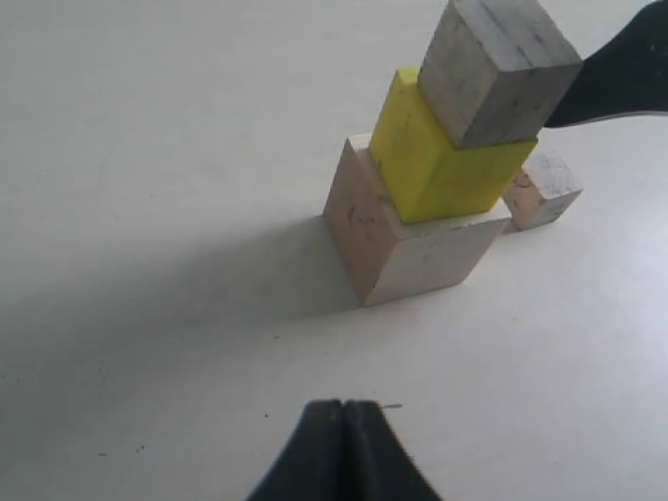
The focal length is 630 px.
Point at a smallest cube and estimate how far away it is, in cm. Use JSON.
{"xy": [542, 192], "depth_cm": 45.5}
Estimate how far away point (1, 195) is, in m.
0.404
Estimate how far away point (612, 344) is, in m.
0.448
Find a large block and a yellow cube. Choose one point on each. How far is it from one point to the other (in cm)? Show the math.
Large block: at (500, 67), depth ~ 27.5 cm
Yellow cube: at (437, 180), depth ~ 33.2 cm
Offset in the image plane ~ 4.4 cm
Depth offset = 33.2 - 27.5 = 5.7 cm
Total distance = sqrt(offset in the image plane**2 + depth offset**2) = sqrt(4.4**2 + 5.7**2) = 7.2 cm
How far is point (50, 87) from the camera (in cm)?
45.9
